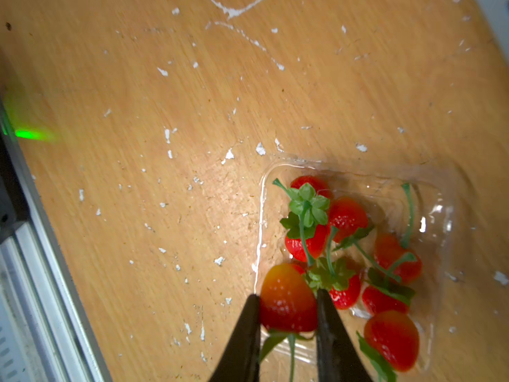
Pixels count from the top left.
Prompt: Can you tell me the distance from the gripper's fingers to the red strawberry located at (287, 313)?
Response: 1.5 centimeters

